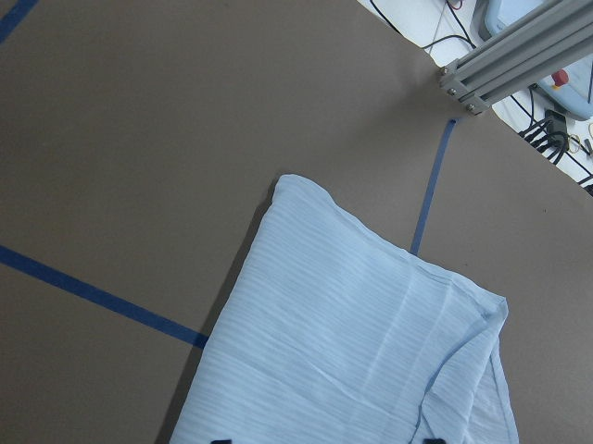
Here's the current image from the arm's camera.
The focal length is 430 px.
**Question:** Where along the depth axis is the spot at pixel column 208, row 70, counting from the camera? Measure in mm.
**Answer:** Around 379 millimetres

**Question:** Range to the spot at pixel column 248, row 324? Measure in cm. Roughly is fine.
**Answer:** Around 34 centimetres

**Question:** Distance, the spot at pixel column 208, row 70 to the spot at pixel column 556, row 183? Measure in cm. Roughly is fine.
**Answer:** Around 49 centimetres

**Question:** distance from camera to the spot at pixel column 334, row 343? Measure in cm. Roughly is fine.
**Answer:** Around 38 centimetres

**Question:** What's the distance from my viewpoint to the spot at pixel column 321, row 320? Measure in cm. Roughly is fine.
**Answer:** Around 38 centimetres

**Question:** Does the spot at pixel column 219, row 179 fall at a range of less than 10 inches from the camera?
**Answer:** Nope

